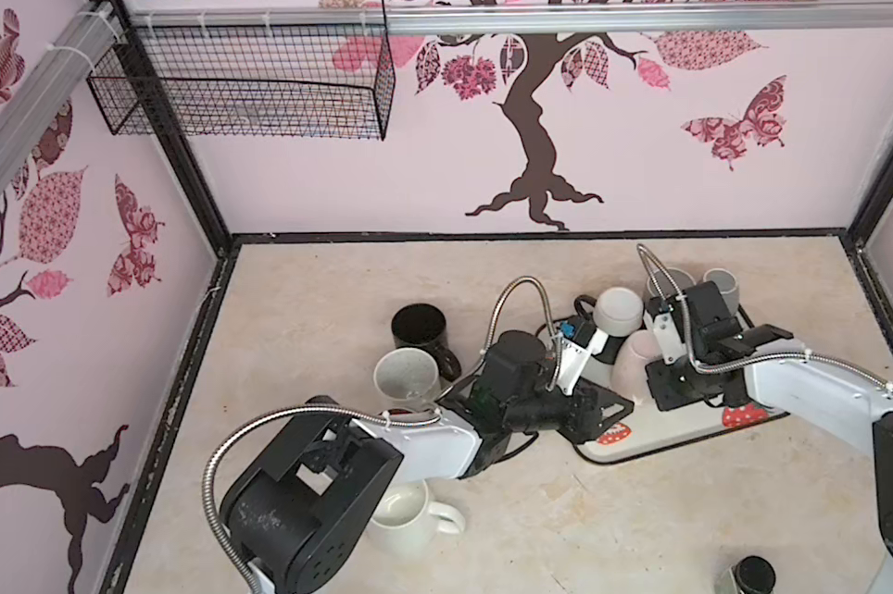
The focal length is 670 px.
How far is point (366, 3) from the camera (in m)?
0.937
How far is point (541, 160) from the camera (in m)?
1.169
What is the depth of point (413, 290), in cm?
114.1
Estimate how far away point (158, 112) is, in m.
1.012
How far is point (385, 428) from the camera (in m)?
0.566
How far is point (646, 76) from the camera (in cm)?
105.3
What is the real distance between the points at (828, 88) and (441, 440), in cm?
87.3
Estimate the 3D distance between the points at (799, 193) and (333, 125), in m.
0.842
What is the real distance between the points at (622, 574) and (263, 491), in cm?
52.2
